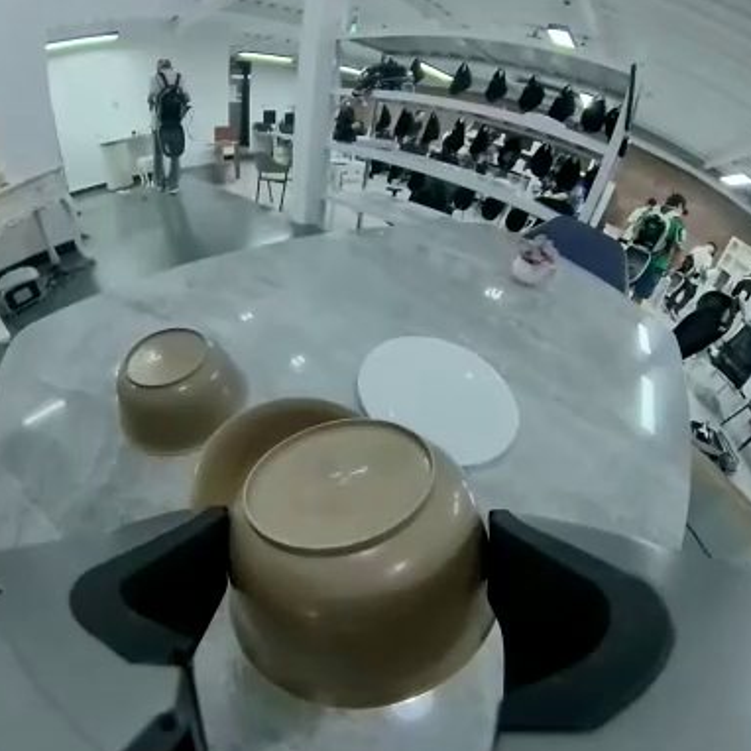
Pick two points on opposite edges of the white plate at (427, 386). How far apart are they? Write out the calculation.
Actual span ~ 15.3 cm
Edges: (369, 355), (514, 434)
Apparent span = sqrt((514 - 369)**2 + (434 - 355)**2) = 165 px
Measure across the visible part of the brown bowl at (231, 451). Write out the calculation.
Actual span ~ 9.3 cm
Edges: (193, 487), (321, 399)
Apparent span = sqrt((321 - 193)**2 + (487 - 399)**2) = 155 px
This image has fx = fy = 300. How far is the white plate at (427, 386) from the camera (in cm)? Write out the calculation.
Depth = focal length * actual span / apparent span = 300 * 15.3 / 165 = 27.8 cm
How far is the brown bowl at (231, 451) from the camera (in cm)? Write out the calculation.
Depth = focal length * actual span / apparent span = 300 * 9.3 / 155 = 18.0 cm
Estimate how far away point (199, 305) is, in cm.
33.6
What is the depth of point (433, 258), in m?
0.530
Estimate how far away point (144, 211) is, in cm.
270.4
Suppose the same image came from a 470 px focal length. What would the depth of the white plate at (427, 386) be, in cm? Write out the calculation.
Depth = focal length * actual span / apparent span = 470 * 15.3 / 165 = 43.6 cm
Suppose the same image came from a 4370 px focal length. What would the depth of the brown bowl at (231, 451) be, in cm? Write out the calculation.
Depth = focal length * actual span / apparent span = 4370 * 9.3 / 155 = 262.2 cm
